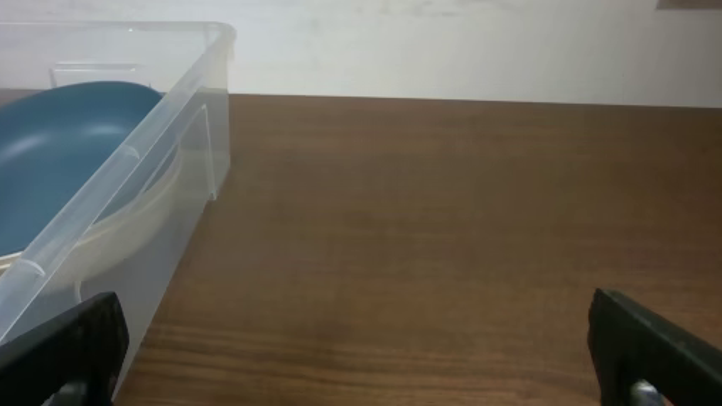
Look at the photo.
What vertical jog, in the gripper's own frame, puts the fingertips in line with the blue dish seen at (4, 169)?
104 mm down
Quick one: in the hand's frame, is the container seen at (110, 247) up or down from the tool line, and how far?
67 mm down
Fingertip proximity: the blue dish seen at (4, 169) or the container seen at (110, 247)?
The container
